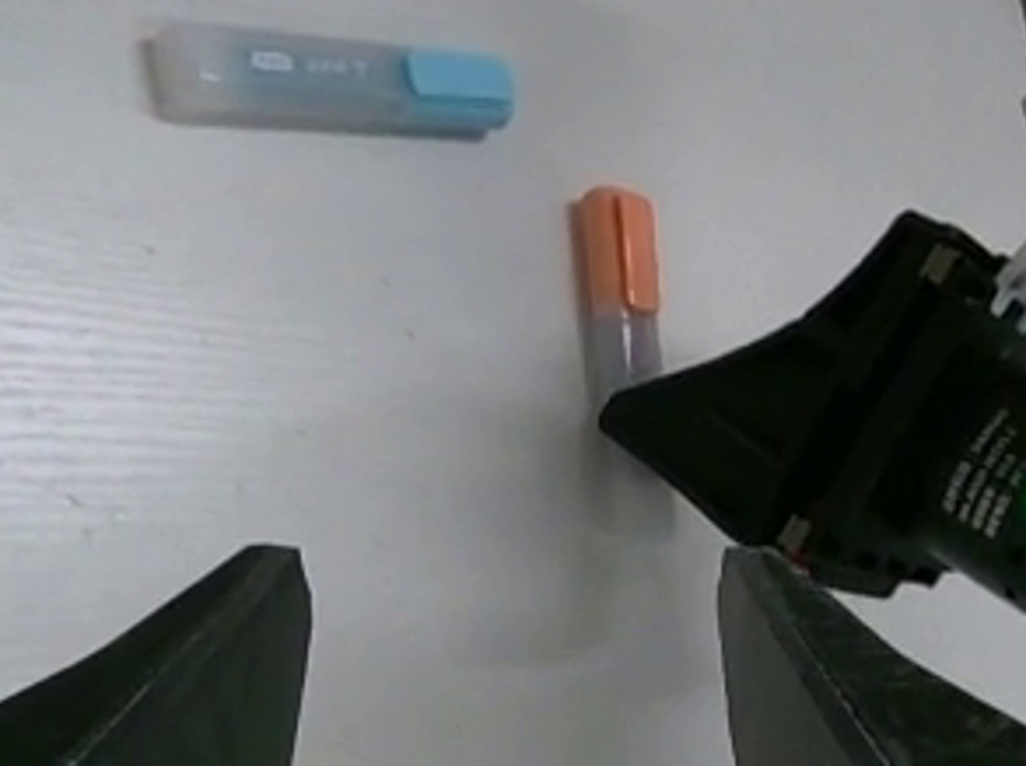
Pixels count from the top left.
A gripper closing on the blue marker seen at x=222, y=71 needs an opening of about 2.4cm.
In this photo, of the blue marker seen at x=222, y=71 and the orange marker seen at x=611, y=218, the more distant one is the orange marker.
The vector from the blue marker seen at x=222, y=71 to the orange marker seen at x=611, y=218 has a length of 13.9cm.
